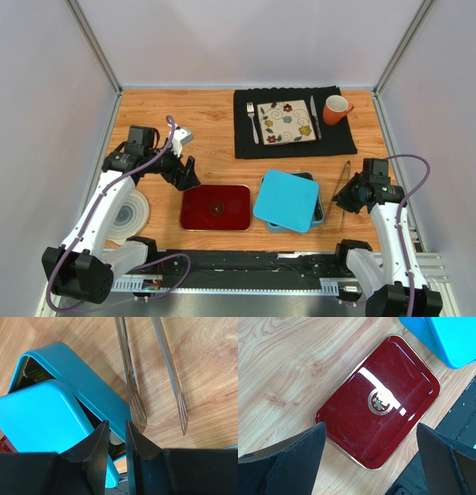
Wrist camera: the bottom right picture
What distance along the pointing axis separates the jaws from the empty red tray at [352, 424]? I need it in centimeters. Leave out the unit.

9.3

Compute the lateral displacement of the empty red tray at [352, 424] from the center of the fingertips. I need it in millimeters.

left by 38

